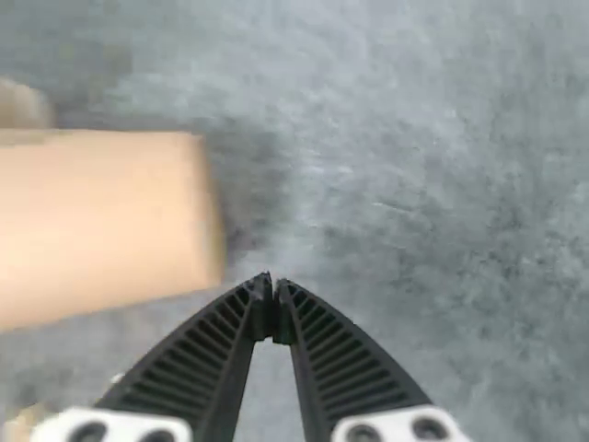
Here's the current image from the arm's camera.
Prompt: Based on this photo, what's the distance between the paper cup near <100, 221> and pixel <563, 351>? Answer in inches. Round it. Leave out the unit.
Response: 7

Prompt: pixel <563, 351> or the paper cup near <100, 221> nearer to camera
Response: paper cup near <100, 221>

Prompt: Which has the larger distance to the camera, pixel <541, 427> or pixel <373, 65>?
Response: pixel <373, 65>

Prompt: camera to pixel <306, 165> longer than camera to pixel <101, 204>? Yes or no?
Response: Yes.

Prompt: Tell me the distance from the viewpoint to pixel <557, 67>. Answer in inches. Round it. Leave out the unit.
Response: 7

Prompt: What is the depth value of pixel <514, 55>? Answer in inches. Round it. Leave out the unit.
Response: 7

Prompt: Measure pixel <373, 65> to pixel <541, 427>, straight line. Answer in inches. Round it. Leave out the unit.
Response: 6

